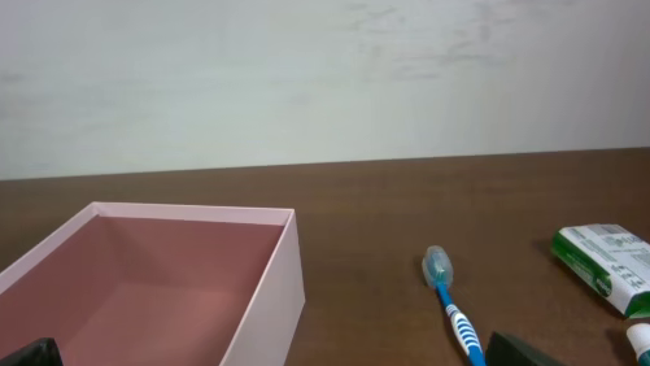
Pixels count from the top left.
After a top-bottom mirror of this image, would the box at pixel <628, 271> sit in the left or right half?
right
Sorting detections by x ascending, would the box at pixel <628, 271> come before or after an object sitting exactly at the image centre?
after
